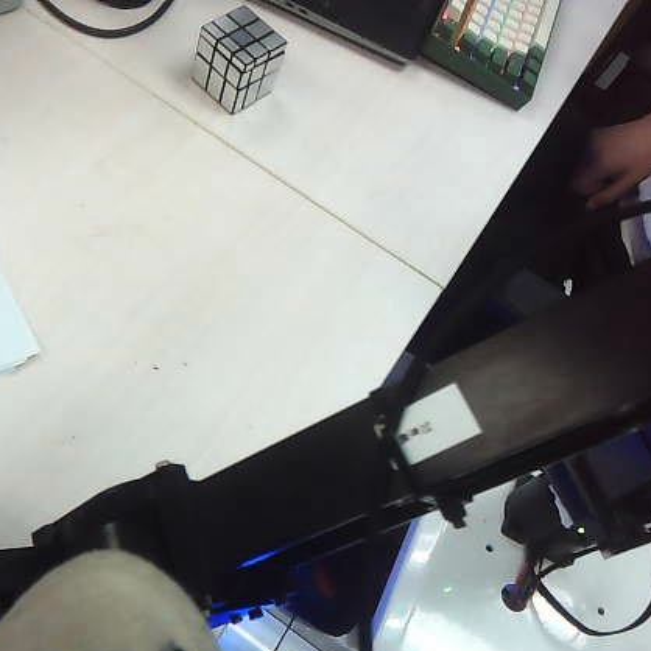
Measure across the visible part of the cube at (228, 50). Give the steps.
Actual size ≈ 8.6 cm
Edge pixels: (202, 27), (271, 88)
Size in the image = √((271 − 202)² + (88 − 27)²) = 92 px
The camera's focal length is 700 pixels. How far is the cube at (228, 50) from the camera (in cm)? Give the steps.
Distance from the camera = focal length × actual size ÷ size in the image = 700 × 8.6 ÷ 92 = 65.4 cm
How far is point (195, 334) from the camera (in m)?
0.568
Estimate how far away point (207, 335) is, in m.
0.571
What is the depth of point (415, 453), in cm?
21.1
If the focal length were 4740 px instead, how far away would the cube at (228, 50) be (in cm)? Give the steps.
Distance from the camera = focal length × actual size ÷ size in the image = 4740 × 8.6 ÷ 92 = 443.1 cm
